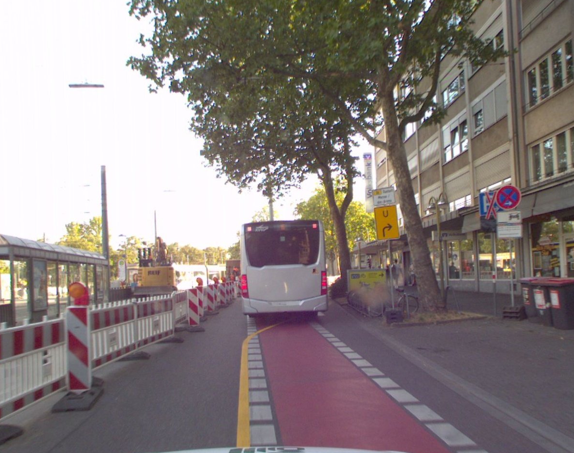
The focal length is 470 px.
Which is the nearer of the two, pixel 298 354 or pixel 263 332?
pixel 298 354

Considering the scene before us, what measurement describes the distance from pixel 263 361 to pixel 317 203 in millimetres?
53804

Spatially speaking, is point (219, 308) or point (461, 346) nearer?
point (461, 346)

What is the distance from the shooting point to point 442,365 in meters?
7.23

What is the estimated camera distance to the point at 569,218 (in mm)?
17505

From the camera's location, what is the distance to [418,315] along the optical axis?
12.8 meters

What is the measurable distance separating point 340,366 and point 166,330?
4527 mm

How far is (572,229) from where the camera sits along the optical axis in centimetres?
1882

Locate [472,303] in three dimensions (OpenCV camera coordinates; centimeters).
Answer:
(647, 273, 1672)

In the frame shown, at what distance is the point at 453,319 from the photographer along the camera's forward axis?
1230cm

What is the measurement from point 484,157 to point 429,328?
13.0 m

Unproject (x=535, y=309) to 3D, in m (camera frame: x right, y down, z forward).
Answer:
(5.78, 1.97, 11.23)

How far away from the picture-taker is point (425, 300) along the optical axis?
42.3 feet

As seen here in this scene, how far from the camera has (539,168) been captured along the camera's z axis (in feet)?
61.0

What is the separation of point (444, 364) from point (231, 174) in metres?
20.5

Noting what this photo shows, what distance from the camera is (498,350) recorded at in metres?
8.36

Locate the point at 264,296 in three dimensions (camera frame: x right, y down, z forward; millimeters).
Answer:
(-680, 1975, 13052)

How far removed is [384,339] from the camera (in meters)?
10.3

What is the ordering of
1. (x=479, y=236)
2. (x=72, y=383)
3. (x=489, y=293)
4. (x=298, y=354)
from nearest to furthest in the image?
(x=72, y=383) → (x=298, y=354) → (x=489, y=293) → (x=479, y=236)

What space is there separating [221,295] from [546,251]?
13.7m

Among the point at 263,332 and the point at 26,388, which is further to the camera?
the point at 263,332

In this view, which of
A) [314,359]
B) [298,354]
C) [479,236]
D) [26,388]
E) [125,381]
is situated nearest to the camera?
[26,388]

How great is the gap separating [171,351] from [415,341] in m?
5.01
